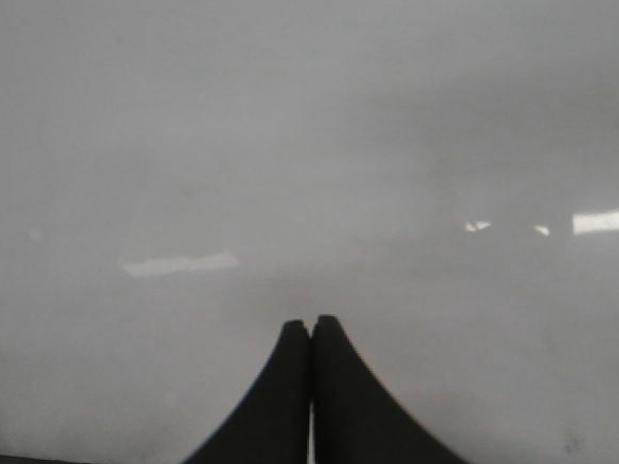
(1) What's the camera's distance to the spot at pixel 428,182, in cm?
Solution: 19.3 cm
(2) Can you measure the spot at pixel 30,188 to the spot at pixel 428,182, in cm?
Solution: 20.8 cm
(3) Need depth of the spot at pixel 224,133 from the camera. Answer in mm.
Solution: 226 mm
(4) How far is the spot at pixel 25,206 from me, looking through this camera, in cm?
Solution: 27.7 cm
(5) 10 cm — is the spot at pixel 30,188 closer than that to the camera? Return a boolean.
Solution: false
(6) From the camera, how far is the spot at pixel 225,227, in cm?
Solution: 22.9 cm
